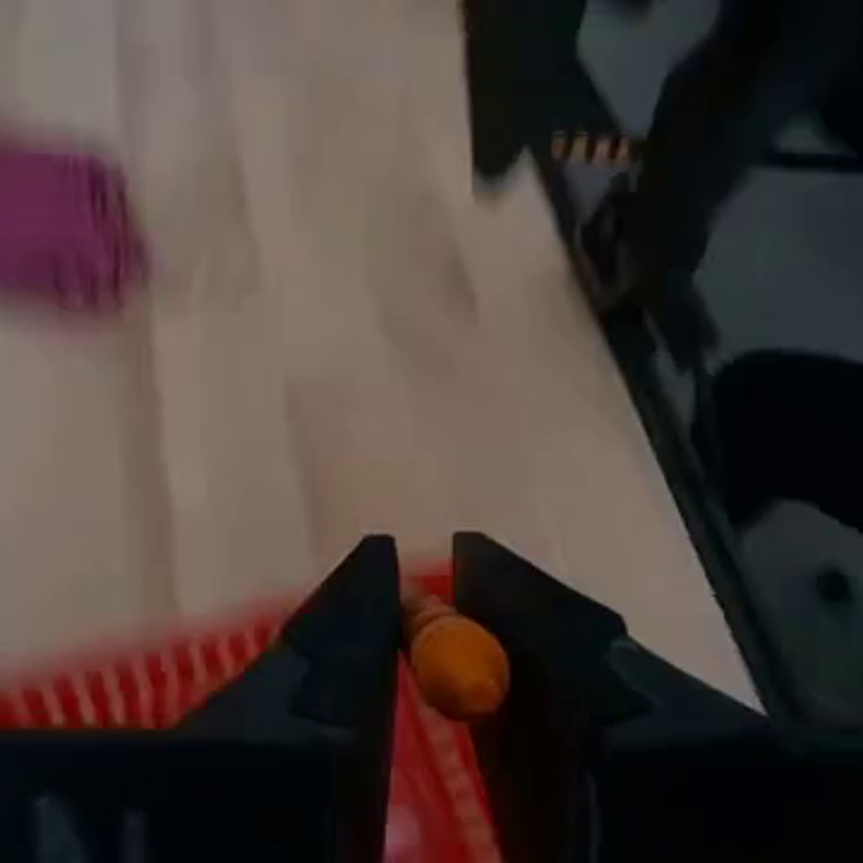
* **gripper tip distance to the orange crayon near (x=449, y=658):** 3.4 centimetres
